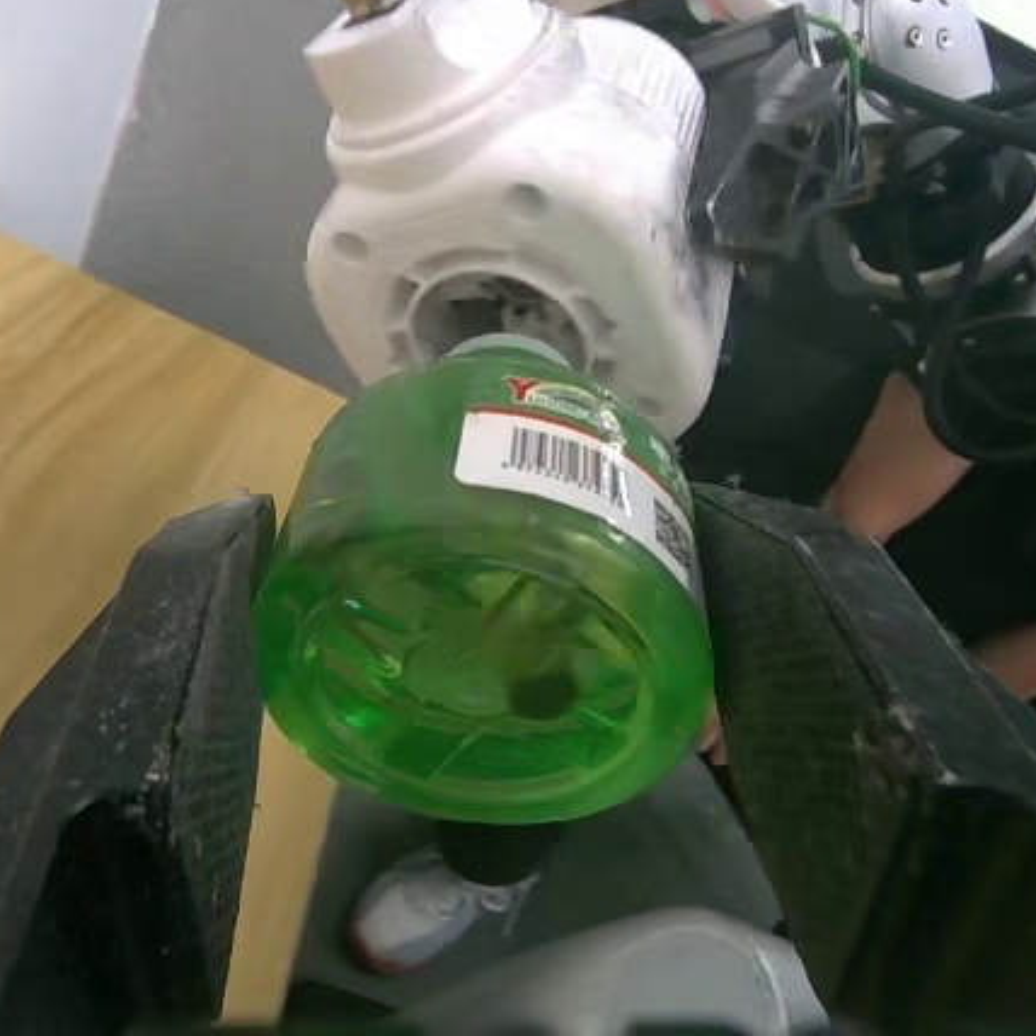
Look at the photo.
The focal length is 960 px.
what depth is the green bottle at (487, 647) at 8.7 centimetres
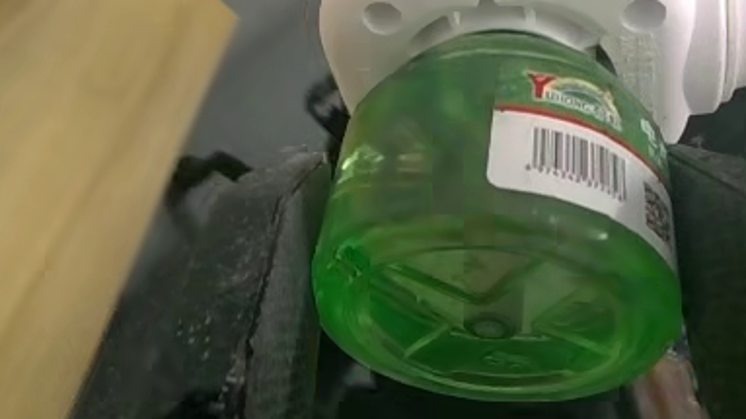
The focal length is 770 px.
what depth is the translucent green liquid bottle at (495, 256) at 7.7 centimetres
